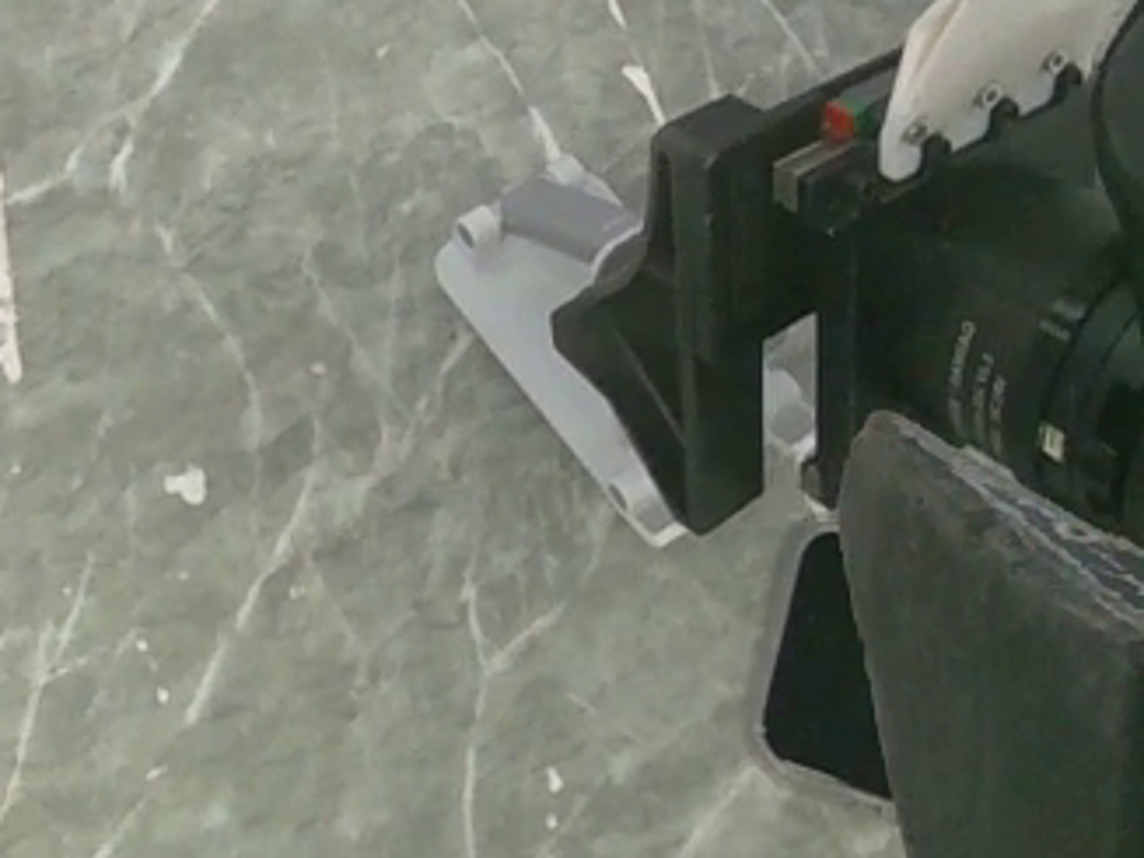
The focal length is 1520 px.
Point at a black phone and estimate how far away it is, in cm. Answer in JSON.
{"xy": [816, 681], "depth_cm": 41.9}
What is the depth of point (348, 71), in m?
0.526
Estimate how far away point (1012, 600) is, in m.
0.103
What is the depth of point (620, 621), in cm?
43.5
